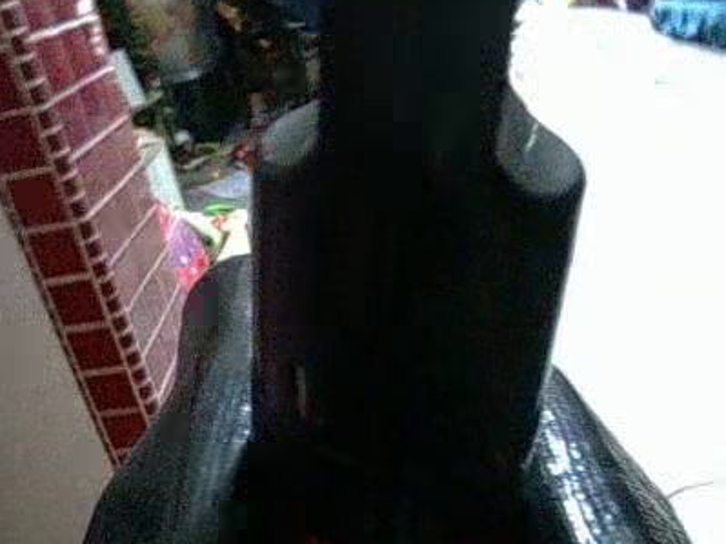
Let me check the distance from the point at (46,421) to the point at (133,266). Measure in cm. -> Going straight from the point at (46,421) to the point at (133,266) covers 17.7 centimeters.
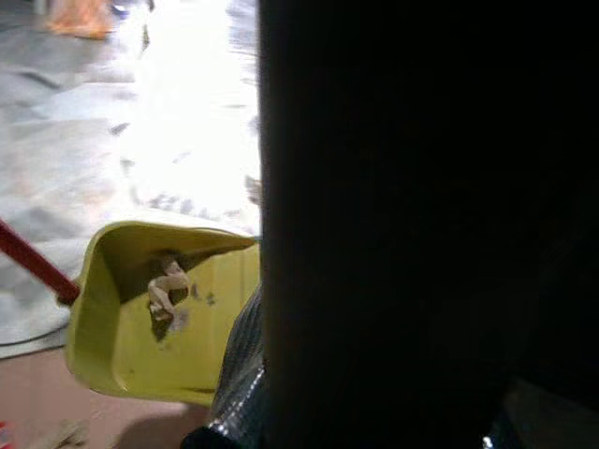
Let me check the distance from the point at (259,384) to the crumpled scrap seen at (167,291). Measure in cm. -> Going straight from the point at (259,384) to the crumpled scrap seen at (167,291) covers 63.8 centimeters.
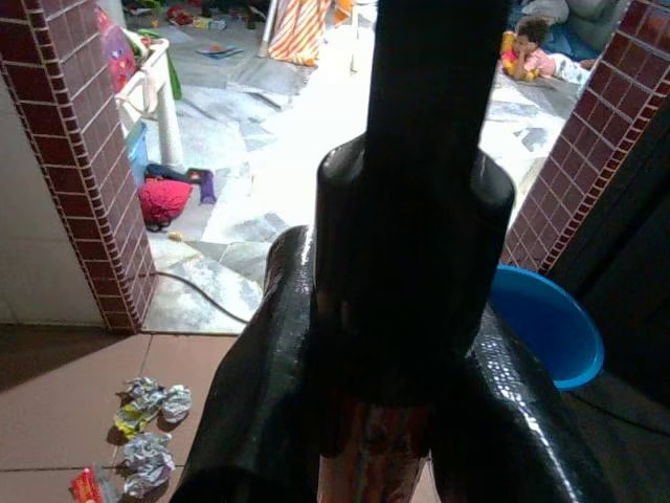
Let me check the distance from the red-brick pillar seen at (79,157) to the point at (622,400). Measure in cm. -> Going straight from the red-brick pillar seen at (79,157) to the point at (622,400) covers 116.8 centimeters.
